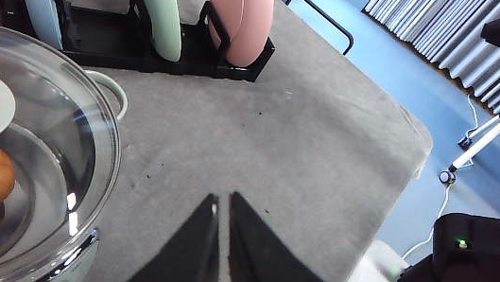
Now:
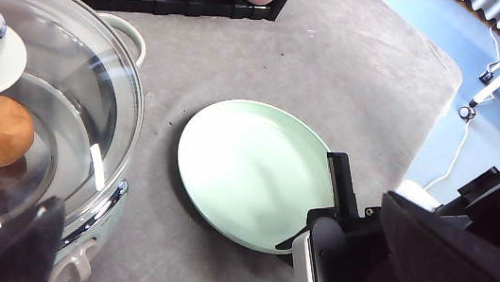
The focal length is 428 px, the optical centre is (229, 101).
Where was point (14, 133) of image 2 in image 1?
out of view
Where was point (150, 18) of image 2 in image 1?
[136, 75]
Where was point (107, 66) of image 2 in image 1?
[89, 120]
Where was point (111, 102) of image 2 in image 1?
[90, 153]
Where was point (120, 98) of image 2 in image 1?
[99, 150]
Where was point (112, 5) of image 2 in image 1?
[101, 62]
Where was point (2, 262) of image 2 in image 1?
on the gripper
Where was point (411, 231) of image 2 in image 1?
on the gripper
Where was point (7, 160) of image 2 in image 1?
out of view
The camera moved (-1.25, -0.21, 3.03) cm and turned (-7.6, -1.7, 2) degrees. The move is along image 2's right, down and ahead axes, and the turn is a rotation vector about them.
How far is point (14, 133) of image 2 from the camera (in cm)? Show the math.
In image 1: out of view, so can't triangulate
Depth by eye ≈ 33.0 cm
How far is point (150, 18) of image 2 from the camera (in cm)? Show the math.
In image 1: (136, 75)
Lens distortion: small
Without the rotation = (136, 75) rotated by (7.6, 1.7, -2) degrees = (146, 21)
Shift in x = 146 - 150 = -4 px, too small to triangulate
Depth by eye ≈ 61.4 cm
